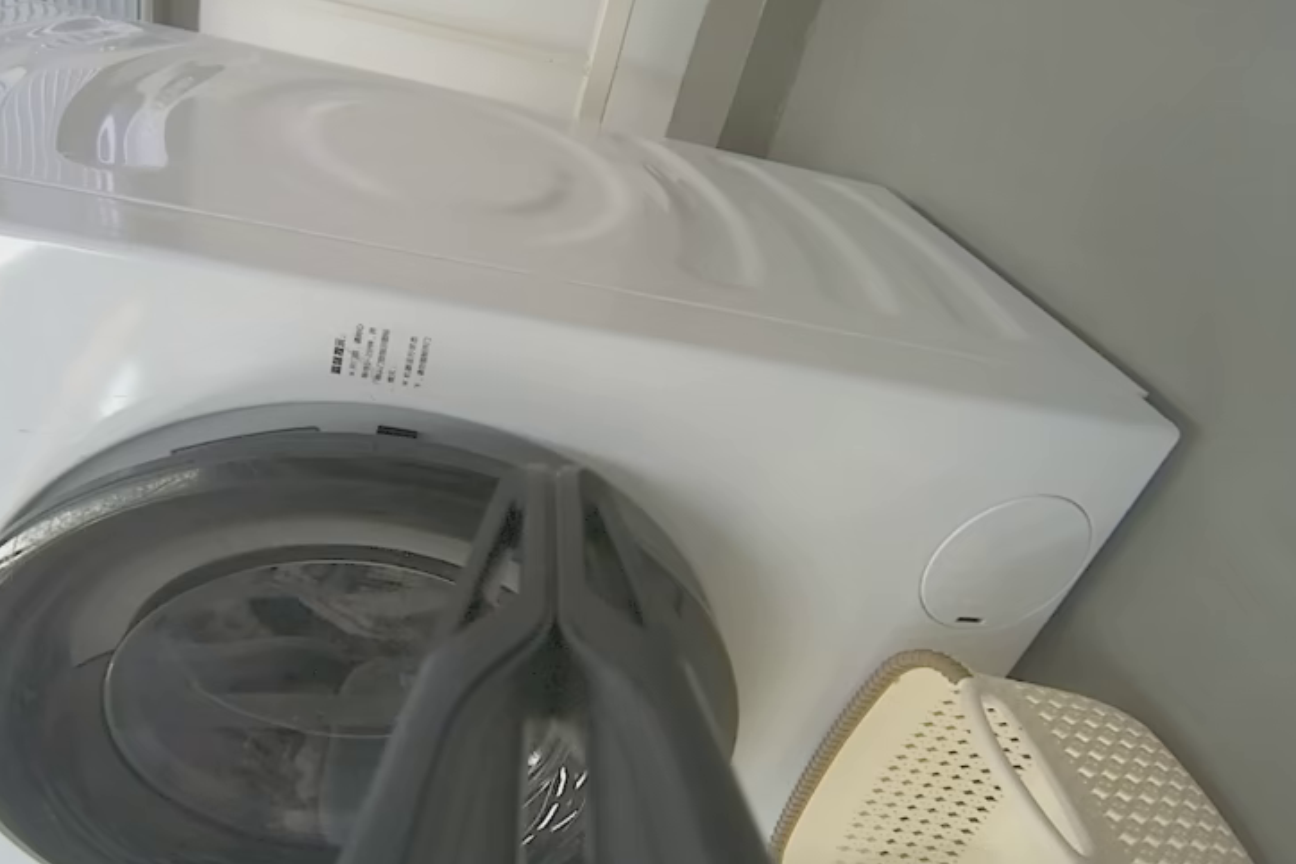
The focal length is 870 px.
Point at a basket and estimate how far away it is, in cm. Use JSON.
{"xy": [1008, 854], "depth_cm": 56.2}
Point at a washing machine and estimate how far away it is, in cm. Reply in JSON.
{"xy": [142, 303], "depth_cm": 39.0}
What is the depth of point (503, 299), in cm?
41.2
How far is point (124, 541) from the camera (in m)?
0.407
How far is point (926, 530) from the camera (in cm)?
47.7
